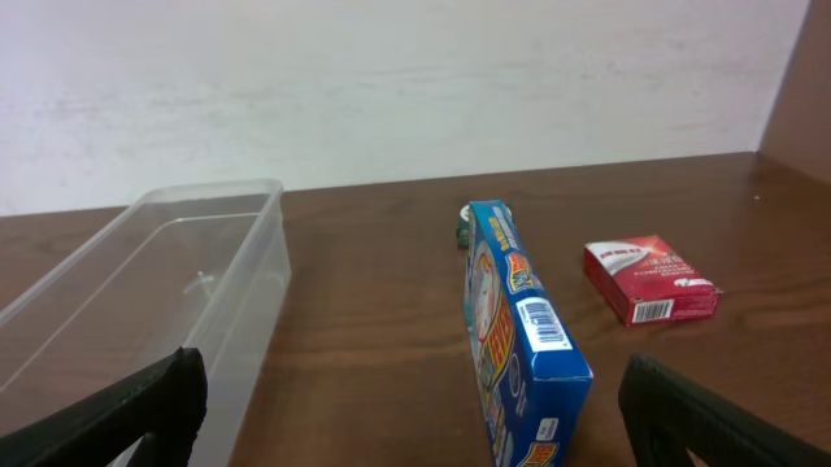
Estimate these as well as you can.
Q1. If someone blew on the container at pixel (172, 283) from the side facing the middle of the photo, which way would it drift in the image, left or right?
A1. Left.

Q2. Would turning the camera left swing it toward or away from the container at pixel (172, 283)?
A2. Toward.

